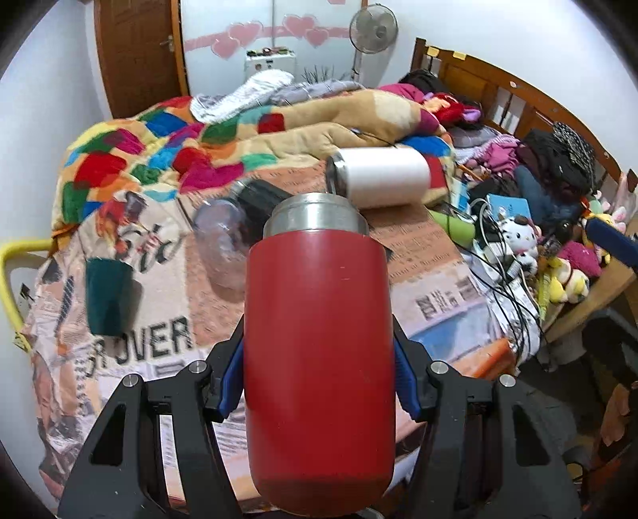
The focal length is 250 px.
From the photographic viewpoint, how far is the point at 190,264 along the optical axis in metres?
0.279

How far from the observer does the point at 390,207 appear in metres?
0.351

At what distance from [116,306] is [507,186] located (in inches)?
41.24

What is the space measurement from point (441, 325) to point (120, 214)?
578mm

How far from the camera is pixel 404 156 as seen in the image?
294mm

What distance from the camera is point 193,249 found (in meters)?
0.291

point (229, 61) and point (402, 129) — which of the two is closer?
point (402, 129)

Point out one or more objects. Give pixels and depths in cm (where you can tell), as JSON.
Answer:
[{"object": "dark green cup", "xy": [108, 296]}, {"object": "red cup", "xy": [319, 351], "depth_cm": 6.9}]

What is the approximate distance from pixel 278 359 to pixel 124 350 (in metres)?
0.274

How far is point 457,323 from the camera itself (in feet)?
0.829

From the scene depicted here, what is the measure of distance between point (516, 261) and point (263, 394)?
669mm

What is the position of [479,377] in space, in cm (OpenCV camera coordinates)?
(18.8, 14.0, 21.7)

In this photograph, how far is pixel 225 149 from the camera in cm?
58.6

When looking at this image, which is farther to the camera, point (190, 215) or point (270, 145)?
point (270, 145)

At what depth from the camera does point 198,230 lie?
0.694ft

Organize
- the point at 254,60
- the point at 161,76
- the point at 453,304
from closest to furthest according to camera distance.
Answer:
the point at 453,304, the point at 254,60, the point at 161,76

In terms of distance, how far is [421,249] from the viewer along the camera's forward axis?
1.017ft

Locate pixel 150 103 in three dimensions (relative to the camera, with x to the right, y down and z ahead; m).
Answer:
(-1.736, -1.569, 1.686)
